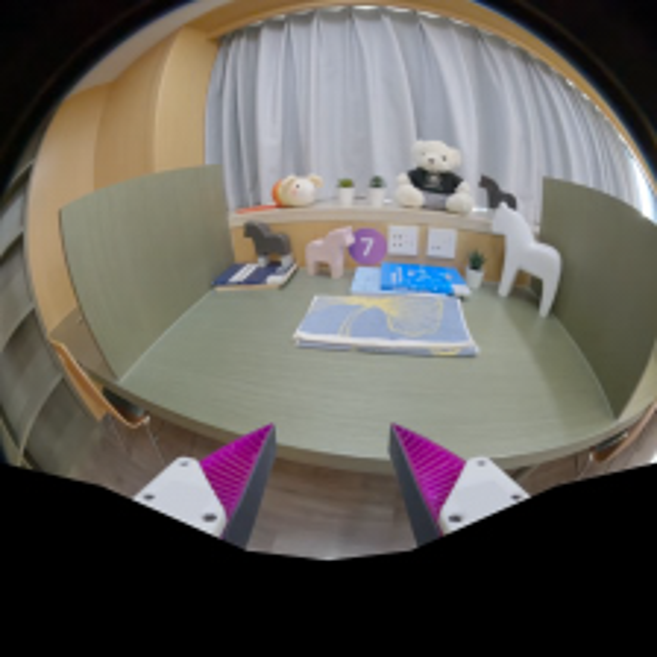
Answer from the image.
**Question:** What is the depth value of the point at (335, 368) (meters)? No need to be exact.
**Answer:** 0.43 meters

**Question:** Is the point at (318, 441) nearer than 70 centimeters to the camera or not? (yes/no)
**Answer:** yes

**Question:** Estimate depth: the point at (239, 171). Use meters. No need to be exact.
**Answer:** 1.09 meters

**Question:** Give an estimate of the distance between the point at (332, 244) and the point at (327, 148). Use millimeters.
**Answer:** 666 millimeters

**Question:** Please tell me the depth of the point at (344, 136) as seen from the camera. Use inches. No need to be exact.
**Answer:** 38 inches

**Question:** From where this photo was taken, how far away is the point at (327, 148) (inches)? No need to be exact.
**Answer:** 38 inches

